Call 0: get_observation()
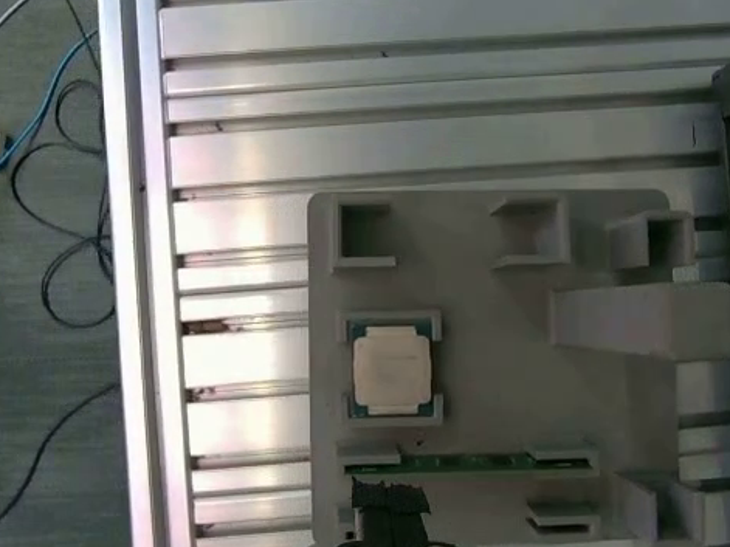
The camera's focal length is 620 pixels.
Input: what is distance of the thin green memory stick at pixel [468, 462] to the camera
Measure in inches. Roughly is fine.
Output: The camera is 14in from the thin green memory stick at pixel [468, 462].
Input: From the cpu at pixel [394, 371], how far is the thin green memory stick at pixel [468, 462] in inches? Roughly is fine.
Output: Best guess: 3in.
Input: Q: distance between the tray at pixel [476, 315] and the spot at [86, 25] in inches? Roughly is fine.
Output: I get 45in.
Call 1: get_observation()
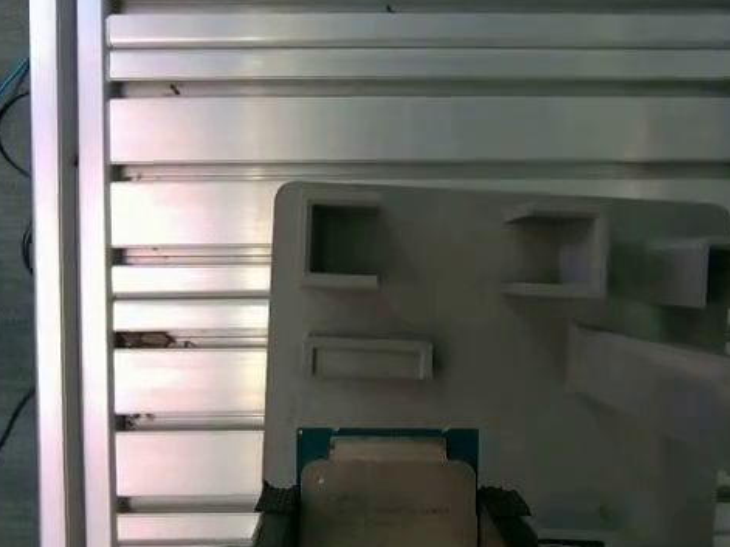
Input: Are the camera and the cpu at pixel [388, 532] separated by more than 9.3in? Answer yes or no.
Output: No.
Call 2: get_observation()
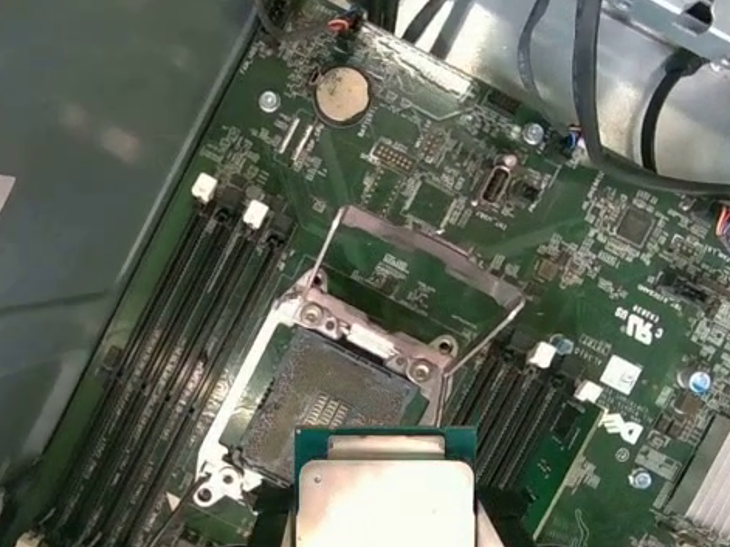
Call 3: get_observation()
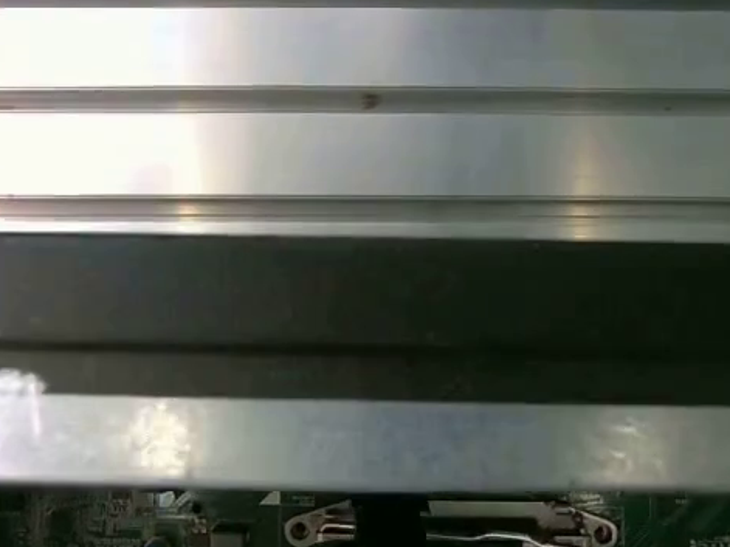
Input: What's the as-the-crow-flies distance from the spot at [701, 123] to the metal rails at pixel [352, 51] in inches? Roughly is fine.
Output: 5in
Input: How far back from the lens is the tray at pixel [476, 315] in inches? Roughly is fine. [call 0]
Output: Roughly 14in.
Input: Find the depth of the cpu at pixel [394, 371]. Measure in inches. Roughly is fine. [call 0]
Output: Roughly 14in from the viewpoint.
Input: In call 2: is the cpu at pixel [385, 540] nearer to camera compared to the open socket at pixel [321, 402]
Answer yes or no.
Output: Yes.
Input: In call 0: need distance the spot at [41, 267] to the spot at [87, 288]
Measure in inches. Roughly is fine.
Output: approx 4in
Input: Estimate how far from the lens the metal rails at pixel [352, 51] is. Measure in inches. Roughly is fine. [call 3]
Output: 9in.
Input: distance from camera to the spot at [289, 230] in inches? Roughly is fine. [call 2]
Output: Looks like 9in.
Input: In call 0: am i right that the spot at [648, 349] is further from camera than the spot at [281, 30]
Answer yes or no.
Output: No.
